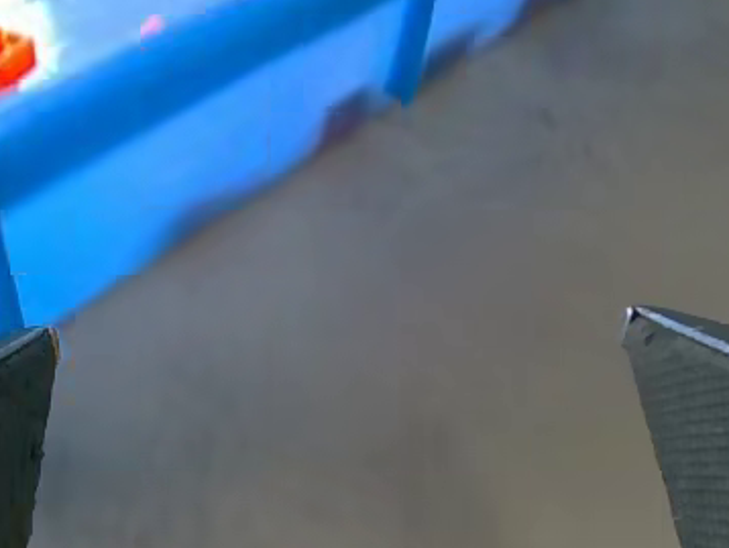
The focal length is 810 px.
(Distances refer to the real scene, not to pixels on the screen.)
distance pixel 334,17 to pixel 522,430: 8 cm
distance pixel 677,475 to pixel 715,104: 17 cm
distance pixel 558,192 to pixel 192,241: 9 cm
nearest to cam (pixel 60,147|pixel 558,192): pixel 60,147
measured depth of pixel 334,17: 15 cm
